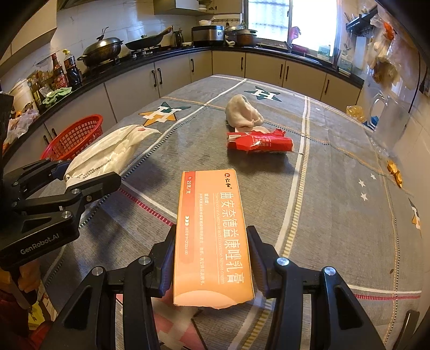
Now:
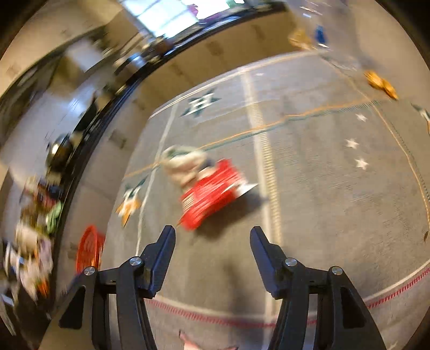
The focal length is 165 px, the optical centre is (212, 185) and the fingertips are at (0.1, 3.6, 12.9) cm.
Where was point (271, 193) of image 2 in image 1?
[302, 171]
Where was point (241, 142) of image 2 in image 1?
[290, 133]
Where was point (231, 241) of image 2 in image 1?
[260, 183]
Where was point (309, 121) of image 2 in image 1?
[340, 153]
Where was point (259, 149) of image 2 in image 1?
[302, 145]
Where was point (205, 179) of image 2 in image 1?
[260, 132]
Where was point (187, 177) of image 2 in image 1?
[246, 121]
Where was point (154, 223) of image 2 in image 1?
[185, 136]
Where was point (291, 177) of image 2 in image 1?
[318, 172]
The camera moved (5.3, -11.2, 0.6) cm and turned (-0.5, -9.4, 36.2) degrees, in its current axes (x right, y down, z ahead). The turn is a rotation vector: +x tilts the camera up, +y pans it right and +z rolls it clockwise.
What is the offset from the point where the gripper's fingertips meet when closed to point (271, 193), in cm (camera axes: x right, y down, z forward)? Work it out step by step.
Match in image 1: (302, 171)
Lens distortion: too large to triangulate
Depth ≈ 18.0 cm
Right of the camera ≈ 6.7 cm
Down from the camera ≈ 0.9 cm
Offset = (right, down, depth) − fingertips = (6.7, 0.9, 18.0) − (0.1, 3.6, 12.9) = (6.6, -2.7, 5.1) cm
If I closed now, would that point be between the fingertips? no
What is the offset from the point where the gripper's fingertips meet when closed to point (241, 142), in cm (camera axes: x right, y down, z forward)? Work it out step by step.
Match in image 1: (290, 133)
Lens distortion: too large to triangulate
Depth ≈ 24.0 cm
Right of the camera ≈ 4.4 cm
Down from the camera ≈ -6.6 cm
Offset = (right, down, depth) − fingertips = (4.4, -6.6, 24.0) − (0.1, 3.6, 12.9) = (4.3, -10.2, 11.1) cm
If I closed now, would that point be between the fingertips? no
